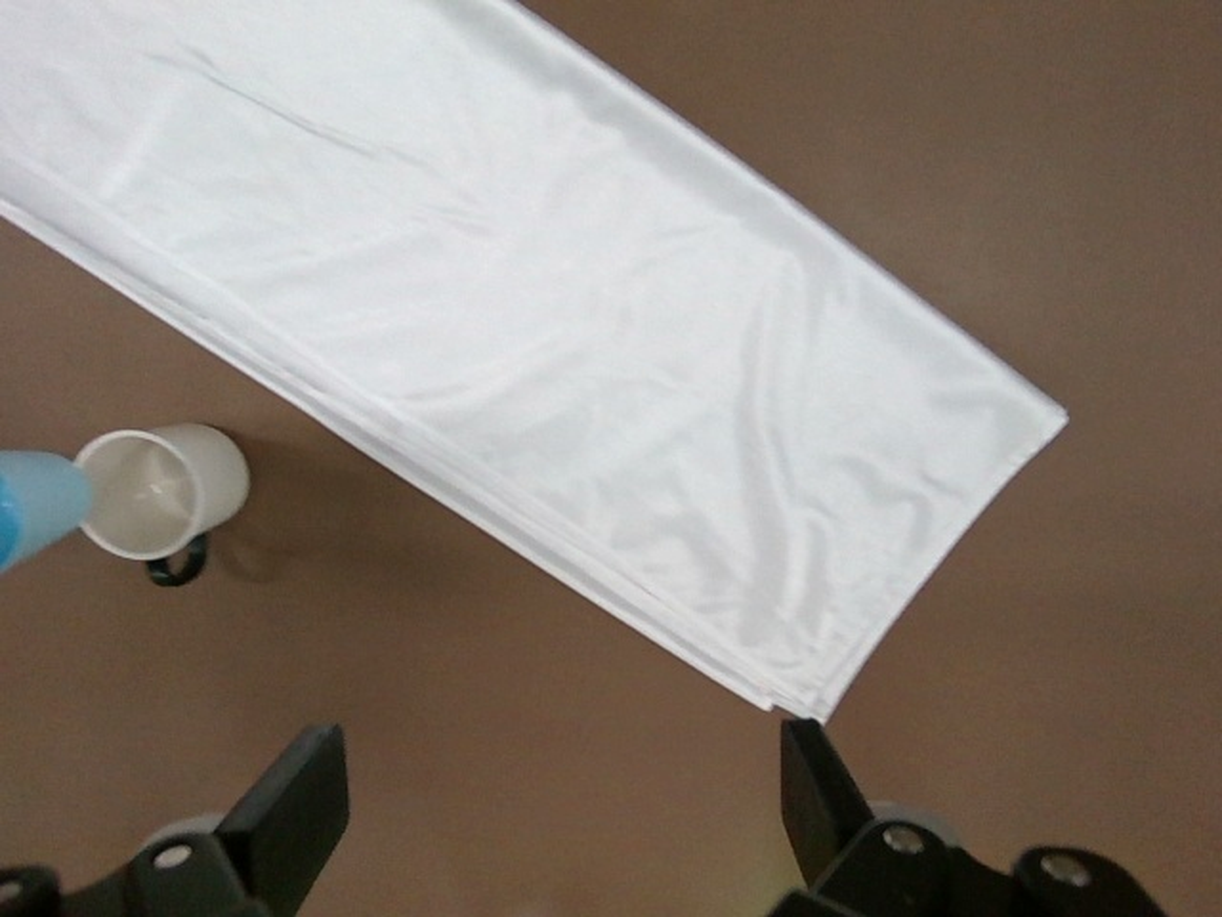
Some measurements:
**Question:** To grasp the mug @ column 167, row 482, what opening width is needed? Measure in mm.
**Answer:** approximately 105 mm

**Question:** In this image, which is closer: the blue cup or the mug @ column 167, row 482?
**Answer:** the blue cup

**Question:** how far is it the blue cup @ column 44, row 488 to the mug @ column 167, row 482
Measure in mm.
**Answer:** approximately 119 mm

